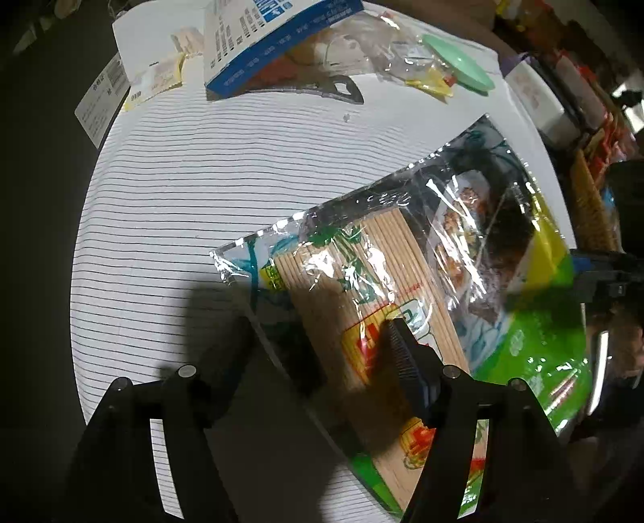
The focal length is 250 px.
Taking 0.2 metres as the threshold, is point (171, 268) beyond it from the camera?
No
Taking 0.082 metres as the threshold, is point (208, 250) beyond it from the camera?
Yes
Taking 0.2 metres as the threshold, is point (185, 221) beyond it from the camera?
No
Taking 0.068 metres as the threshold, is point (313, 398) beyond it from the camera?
Yes
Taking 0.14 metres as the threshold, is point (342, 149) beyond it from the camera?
Yes
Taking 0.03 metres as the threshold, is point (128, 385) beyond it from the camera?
Yes
